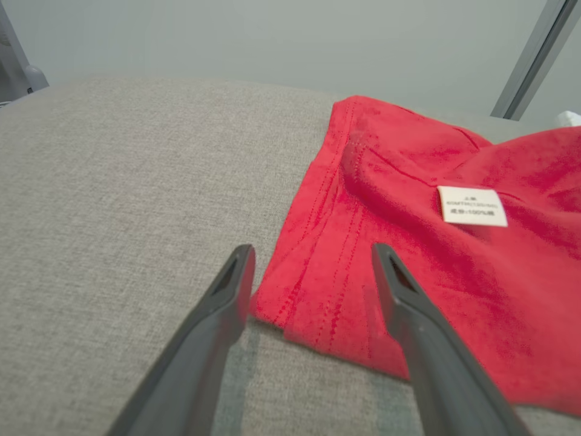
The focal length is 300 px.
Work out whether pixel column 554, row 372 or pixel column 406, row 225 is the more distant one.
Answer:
Pixel column 406, row 225.
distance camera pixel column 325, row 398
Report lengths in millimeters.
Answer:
Roughly 103 mm.
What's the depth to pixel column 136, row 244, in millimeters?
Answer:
Roughly 148 mm.
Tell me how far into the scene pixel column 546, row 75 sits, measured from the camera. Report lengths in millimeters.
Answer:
Roughly 465 mm.
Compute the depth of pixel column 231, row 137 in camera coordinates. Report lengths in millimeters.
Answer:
Roughly 218 mm.
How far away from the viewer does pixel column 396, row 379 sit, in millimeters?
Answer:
Roughly 106 mm.
